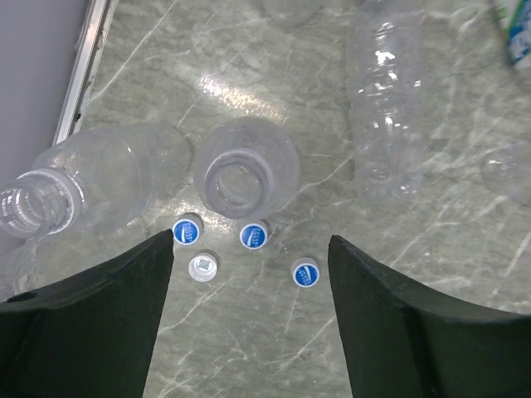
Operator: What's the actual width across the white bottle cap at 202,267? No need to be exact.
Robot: 31 mm
